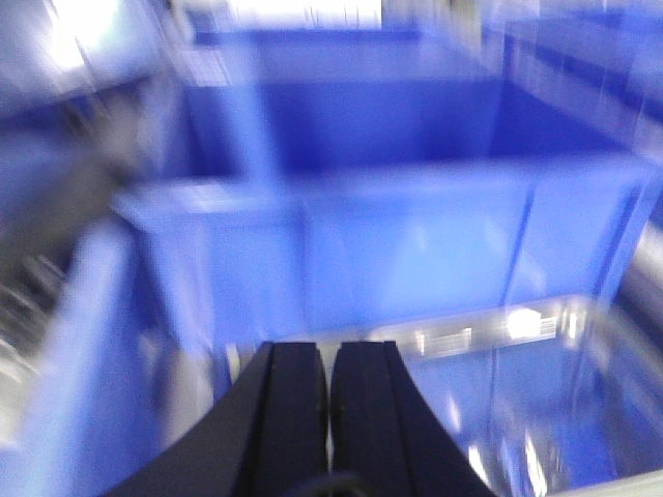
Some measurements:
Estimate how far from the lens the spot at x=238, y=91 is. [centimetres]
63.7 centimetres
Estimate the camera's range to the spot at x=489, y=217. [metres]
0.436 metres
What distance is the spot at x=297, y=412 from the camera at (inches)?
3.6 inches
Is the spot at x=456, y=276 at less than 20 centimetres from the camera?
no
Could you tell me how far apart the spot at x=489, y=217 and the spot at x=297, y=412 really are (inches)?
14.8 inches
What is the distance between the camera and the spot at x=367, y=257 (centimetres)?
43.7 centimetres
